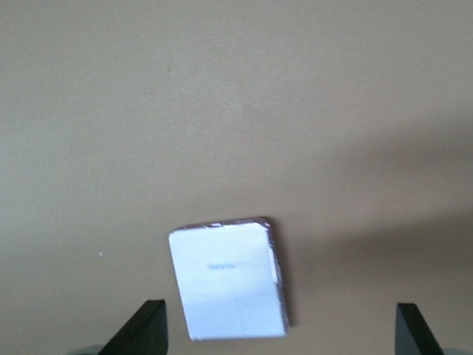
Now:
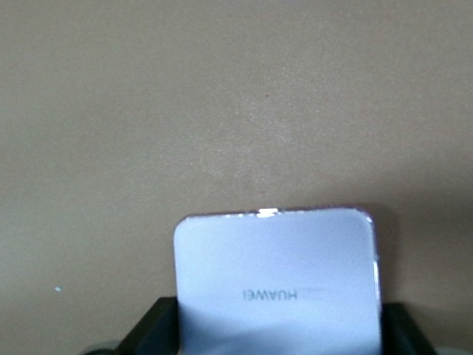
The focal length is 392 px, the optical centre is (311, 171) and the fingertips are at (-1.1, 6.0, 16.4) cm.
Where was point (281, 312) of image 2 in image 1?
[228, 276]
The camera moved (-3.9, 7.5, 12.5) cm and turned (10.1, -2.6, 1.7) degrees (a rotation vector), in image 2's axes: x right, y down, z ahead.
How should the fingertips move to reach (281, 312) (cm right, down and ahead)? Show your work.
In image 1: (228, 276)
Lens distortion: small
Corrected for the turn = (228, 276) rotated by (-10.1, 2.6, -1.7) degrees = (246, 356)
Shift in y = 356 - 312 = 44 px
Pixels from centre = 356 - 171 = 185 px
Depth = (focal length · move down - pixels from centre · move ahead) / shift = (392 · 7.5 - 185 · 12.5) / 44 = (2940 - 2312.5) / 44 = 627.5 / 44 = 14.3 cm
Right of the camera = (x - centre x) · depth / focal length = (281 - 311) · 14.3 / 392 = -1.1 cm
Down from the camera = (y - centre y) · depth / focal length = (312 - 171) · 14.3 / 392 = 5.1 cm
Offset = (right, down, depth) - fingertips = (-1.1, 5.1, 14.3) - (-1.1, 6.0, 16.4) = (0.0, -0.9, -2.1) cm
Would the fingertips close on that exact spot? maybe
